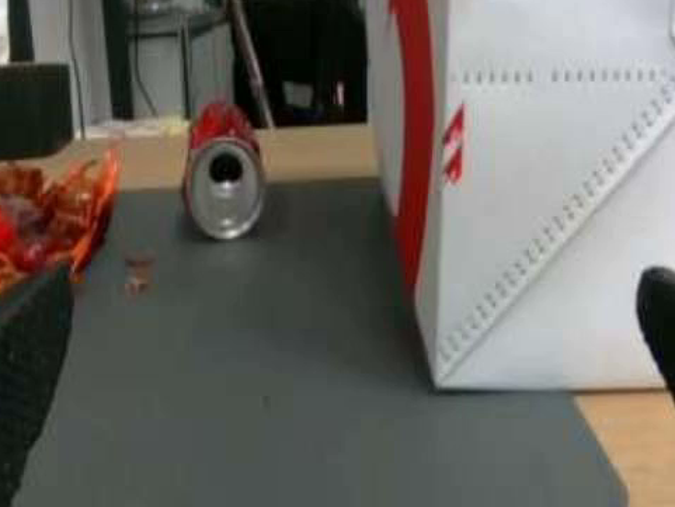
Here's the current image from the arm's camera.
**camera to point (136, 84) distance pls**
In camera coordinates, point (136, 84) has a depth of 174.5 centimeters.

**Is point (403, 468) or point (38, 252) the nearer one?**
In the comparison between point (403, 468) and point (38, 252), the closer to the camera is point (403, 468).

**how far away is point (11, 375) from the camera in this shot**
The depth of point (11, 375) is 9.6 centimeters.

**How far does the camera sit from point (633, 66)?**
Along the camera's viewing axis, point (633, 66) is 25.8 centimeters out.

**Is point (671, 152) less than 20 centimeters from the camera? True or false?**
False

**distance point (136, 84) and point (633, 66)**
The distance from point (136, 84) to point (633, 66) is 164.2 centimeters.

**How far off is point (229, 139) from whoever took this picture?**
Looking through the camera, point (229, 139) is about 45.2 centimeters away.

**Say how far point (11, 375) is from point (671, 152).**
The Euclidean distance from point (11, 375) to point (671, 152) measures 24.6 centimeters.

